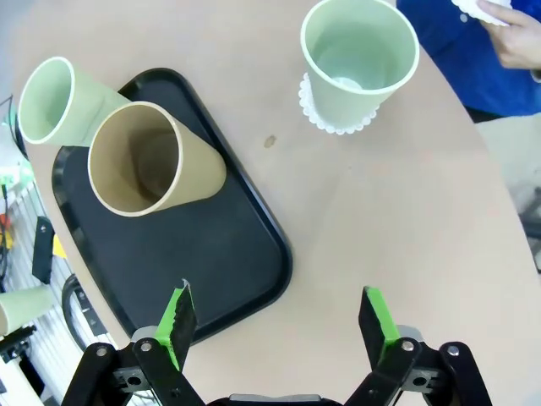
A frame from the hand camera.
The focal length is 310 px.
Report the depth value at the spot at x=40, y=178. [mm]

396

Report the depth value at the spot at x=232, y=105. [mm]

356

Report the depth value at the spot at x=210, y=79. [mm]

358

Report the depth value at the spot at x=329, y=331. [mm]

358

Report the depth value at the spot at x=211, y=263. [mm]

367

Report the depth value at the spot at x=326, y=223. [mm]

352

